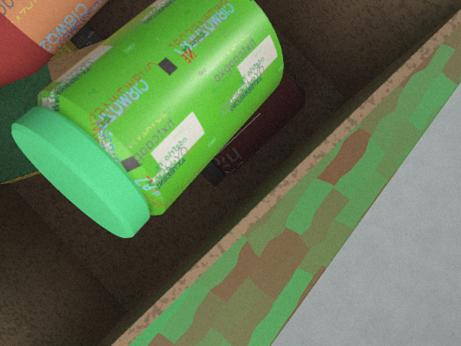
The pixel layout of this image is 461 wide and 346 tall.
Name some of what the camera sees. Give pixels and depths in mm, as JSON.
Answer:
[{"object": "jar", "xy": [151, 107], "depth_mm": 177}]

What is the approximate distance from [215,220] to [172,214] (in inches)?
1.61

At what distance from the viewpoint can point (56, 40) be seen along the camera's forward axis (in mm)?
262

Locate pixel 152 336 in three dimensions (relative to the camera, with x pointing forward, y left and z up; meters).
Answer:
(0.401, 0.074, -0.154)

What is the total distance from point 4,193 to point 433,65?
421mm

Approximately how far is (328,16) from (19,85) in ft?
0.751

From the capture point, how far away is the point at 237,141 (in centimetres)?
34.4

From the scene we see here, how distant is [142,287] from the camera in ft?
1.314

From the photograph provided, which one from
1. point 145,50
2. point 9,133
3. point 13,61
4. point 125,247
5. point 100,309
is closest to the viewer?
point 145,50

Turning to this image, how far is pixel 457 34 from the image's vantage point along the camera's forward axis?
41.7cm

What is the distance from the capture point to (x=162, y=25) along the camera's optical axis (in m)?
0.193

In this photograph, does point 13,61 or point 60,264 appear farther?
point 60,264

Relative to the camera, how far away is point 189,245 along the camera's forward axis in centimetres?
40.3

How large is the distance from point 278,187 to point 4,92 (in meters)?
0.219

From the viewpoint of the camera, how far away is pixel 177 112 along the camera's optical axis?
18.3cm

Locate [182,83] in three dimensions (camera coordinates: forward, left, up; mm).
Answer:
(185, 21, 39)

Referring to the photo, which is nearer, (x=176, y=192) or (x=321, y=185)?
(x=176, y=192)

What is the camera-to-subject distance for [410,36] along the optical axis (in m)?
0.258
